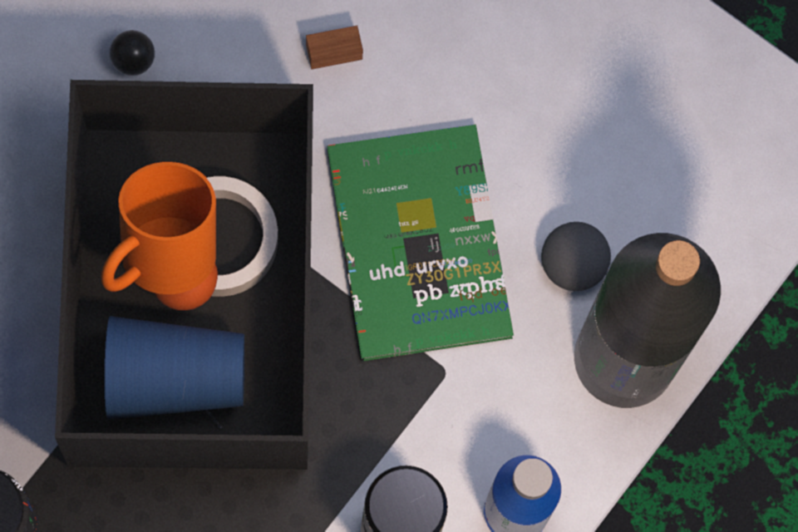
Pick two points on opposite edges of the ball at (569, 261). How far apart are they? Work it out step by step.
True span ≈ 5.7 cm
Edges: (551, 280), (599, 232)
Apparent span = sqrt((599 - 551)^2 + (280 - 232)^2) = 68 px
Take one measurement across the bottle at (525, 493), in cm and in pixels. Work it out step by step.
True span ≈ 5.7 cm
Edges: (489, 493), (560, 493)
Apparent span = 560 - 489 = 71 px
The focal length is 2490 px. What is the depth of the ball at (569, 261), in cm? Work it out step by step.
Distance = focal length * true span / apparent span = 2490 * 5.7 / 68 = 208.7 cm
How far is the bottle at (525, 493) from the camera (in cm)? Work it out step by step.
Distance = focal length * true span / apparent span = 2490 * 5.7 / 71 = 199.9 cm
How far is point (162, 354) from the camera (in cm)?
202.5
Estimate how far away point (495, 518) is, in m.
2.03
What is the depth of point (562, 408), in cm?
211.1
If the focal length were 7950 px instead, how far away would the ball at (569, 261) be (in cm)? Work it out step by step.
Distance = focal length * true span / apparent span = 7950 * 5.7 / 68 = 666.4 cm
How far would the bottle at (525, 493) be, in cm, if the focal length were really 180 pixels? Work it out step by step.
Distance = focal length * true span / apparent span = 180 * 5.7 / 71 = 14.5 cm
